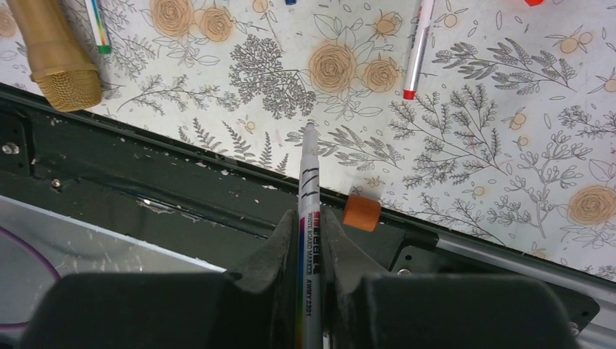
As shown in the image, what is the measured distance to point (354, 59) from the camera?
0.262 m

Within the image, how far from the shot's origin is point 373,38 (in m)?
0.253

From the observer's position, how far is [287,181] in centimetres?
31.5

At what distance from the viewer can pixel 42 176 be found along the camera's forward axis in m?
0.355

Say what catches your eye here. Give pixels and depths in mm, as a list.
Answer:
- white whiteboard marker (308, 181): 139 mm
- orange cylinder (362, 213): 287 mm

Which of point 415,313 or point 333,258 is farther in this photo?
point 333,258

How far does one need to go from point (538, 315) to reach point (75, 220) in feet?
1.515

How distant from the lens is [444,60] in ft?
0.824

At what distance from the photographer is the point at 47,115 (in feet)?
1.075

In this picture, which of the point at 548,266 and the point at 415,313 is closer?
the point at 415,313

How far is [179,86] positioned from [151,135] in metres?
0.064

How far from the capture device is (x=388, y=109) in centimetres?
27.2

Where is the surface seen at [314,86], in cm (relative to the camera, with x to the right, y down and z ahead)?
(0.3, -8.0, 27.5)

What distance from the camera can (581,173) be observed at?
267 millimetres

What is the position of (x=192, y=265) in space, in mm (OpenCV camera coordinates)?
(-140, 103, 370)

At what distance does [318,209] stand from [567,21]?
0.246 metres

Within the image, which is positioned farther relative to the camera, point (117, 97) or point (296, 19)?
point (117, 97)

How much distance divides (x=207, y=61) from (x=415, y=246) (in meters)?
0.263
